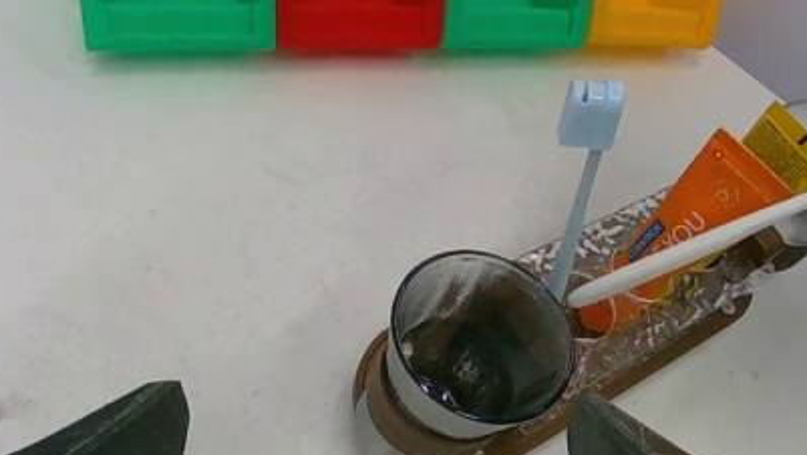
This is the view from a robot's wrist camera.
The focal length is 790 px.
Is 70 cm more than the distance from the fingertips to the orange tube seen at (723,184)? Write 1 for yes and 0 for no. 1
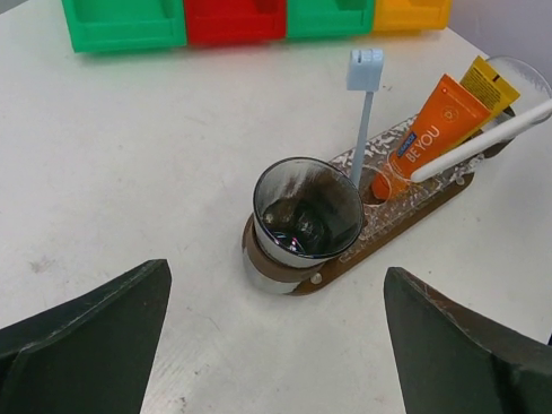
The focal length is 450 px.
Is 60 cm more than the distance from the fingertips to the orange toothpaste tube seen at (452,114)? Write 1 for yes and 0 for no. 1
